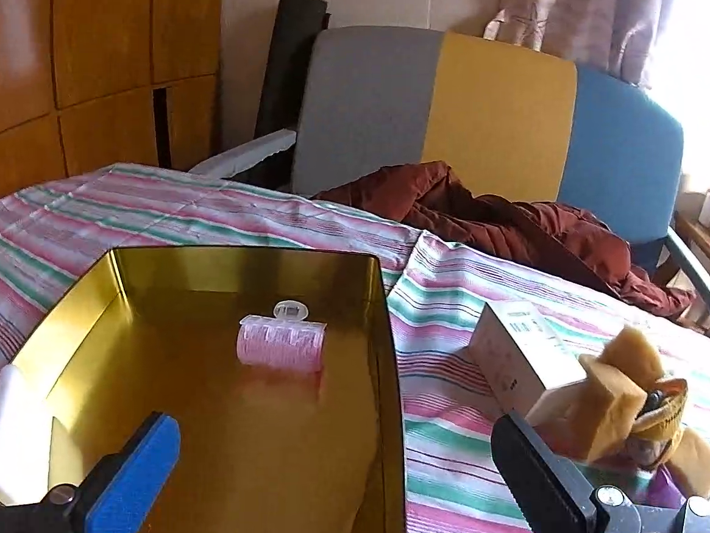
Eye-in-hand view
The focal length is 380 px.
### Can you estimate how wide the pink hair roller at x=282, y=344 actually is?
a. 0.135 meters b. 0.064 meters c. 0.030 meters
b.

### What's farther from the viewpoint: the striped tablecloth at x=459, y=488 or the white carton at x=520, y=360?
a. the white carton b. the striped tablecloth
a.

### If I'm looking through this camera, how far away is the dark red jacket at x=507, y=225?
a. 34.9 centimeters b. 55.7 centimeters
b.

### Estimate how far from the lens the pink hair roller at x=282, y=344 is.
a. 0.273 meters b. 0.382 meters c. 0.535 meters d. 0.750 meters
a.

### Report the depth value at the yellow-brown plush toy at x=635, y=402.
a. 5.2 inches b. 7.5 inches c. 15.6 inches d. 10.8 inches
b.

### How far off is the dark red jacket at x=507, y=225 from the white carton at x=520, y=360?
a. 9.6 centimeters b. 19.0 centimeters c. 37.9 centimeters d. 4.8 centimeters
c.

